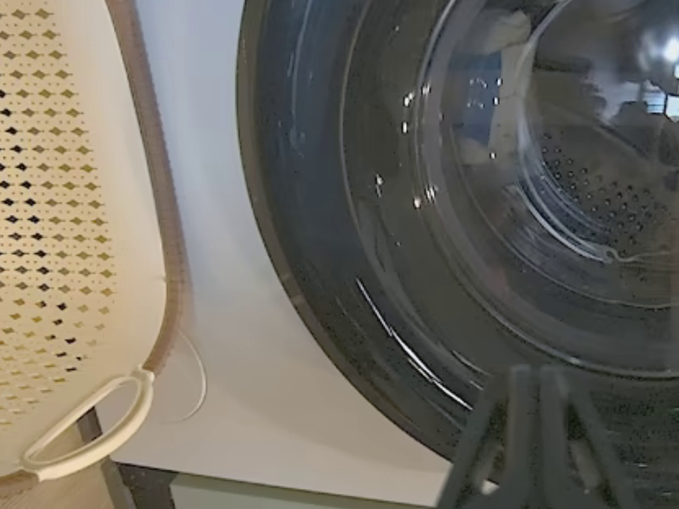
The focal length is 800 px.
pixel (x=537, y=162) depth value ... 19.0 inches.
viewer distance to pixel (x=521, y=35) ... 18.0 inches.
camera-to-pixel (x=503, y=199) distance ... 19.5 inches.
